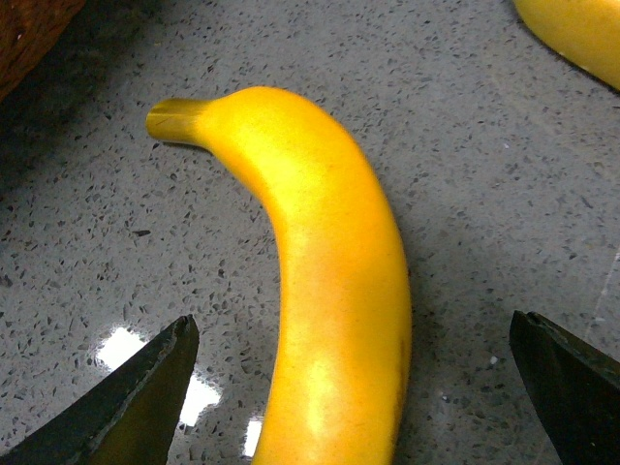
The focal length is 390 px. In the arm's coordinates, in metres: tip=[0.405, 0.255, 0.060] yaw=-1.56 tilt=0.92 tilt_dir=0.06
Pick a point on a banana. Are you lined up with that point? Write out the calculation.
Banana: pixel (329, 272)
Spot straight below the gripper: (341, 323)
Error right in the image ≈ -0.003 m
Error up in the image ≈ 0.012 m
Image right, in the arm's axes = (cos(yaw), sin(yaw)) = (cos(-1.56), sin(-1.56)) = (0.011, -1.000)
Image up, in the arm's axes = (-sin(yaw), cos(yaw)) = (1.000, 0.011)
Move = error right * image right + error up * image up = -0.003 * (0.011, -1.000) + 0.012 * (1.000, 0.011) = (0.012, 0.003) m
Target = tip + move = (0.405, 0.255) + (0.012, 0.003) = (0.417, 0.258) m
Distance to move = sqrt(0.012^2 + 0.003^2) = 0.012 m
Lined up (within 0.02 m)? 0.012 < 0.02, so yes
